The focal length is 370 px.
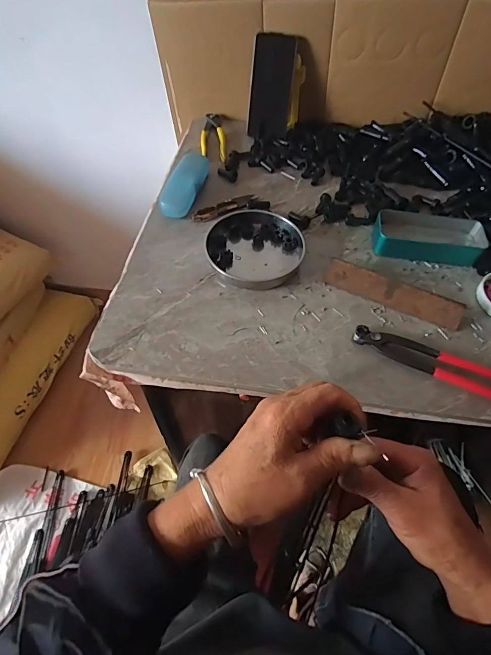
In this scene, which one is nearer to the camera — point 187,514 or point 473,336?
point 187,514

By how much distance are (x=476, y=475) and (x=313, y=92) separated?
1056 millimetres

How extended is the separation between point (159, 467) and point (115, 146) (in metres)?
0.93

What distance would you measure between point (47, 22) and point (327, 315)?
3.255 ft

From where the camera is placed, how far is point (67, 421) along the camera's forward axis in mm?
1191

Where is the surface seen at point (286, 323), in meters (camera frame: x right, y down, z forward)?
(0.053, -0.005, 0.486)

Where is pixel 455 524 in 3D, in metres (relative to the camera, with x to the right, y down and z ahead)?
(0.150, 0.141, 0.267)

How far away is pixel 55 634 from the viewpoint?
217 mm

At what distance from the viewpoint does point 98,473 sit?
1114 mm

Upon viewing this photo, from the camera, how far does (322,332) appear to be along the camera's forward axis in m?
0.48

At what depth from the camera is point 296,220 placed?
592mm

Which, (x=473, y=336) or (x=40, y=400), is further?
(x=40, y=400)

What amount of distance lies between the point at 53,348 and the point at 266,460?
1.20 m

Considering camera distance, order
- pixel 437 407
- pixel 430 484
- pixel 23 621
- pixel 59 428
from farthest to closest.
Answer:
pixel 59 428, pixel 437 407, pixel 430 484, pixel 23 621

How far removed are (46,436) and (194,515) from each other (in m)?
1.12

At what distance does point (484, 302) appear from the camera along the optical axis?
0.51 metres

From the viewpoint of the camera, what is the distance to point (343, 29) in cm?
65.7

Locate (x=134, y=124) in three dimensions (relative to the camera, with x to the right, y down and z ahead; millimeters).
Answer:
(-304, -557, 1025)

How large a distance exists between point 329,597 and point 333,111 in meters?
0.94

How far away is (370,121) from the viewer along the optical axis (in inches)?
30.02

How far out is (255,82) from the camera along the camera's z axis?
71.0cm

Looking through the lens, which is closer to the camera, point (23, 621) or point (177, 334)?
point (23, 621)

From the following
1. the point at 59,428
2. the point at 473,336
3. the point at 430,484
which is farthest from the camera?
the point at 59,428
